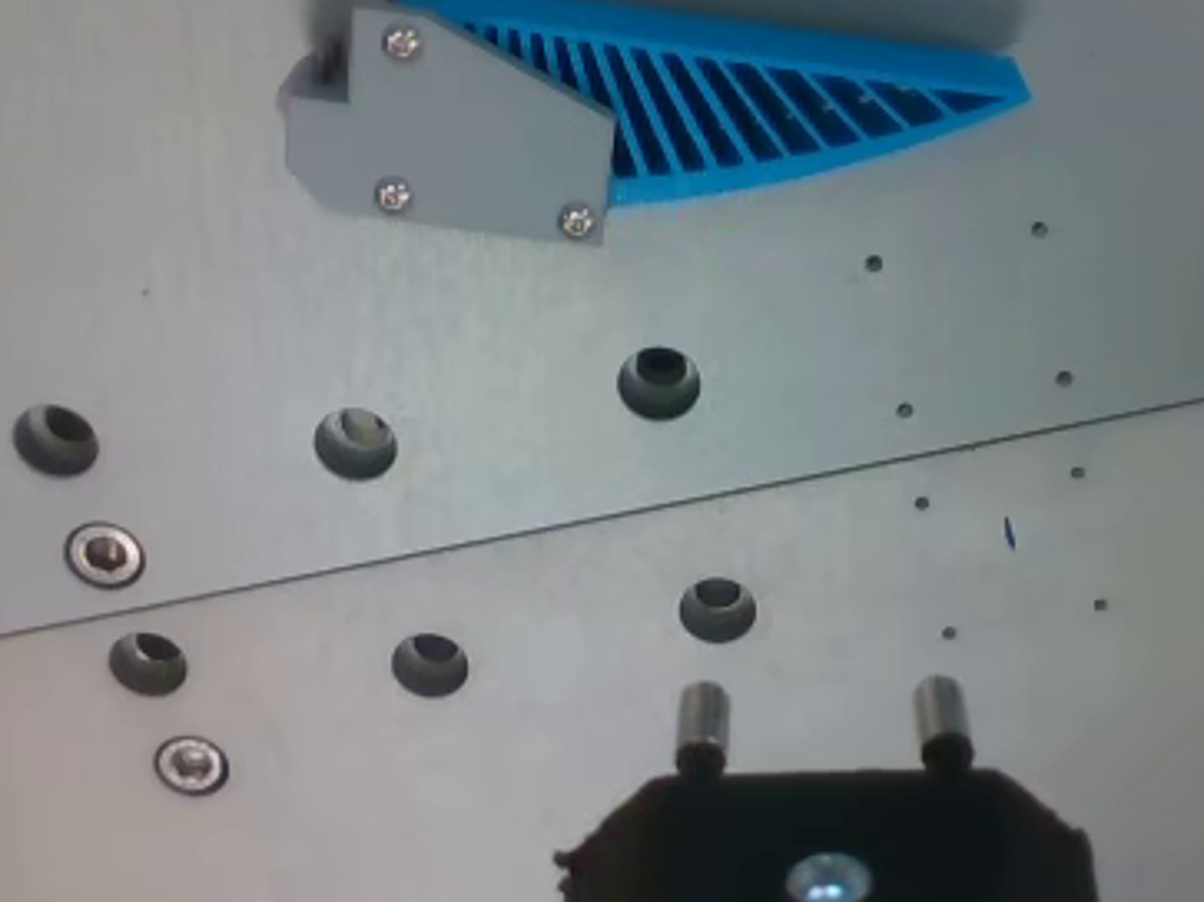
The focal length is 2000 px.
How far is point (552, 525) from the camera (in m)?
0.467
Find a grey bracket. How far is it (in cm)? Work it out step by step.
Position in the image: (439, 137)
Edge pixels: (279, 97), (610, 145)
Span in pixels = sqrt((610 - 279)^2 + (145 - 97)^2) = 334 px
Actual span: about 6.2 cm
Depth = focal length * actual span / span in pixels = 2000 * 6.2 / 334 = 37.1 cm
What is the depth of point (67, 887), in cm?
51.2
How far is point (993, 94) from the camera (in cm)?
38.8
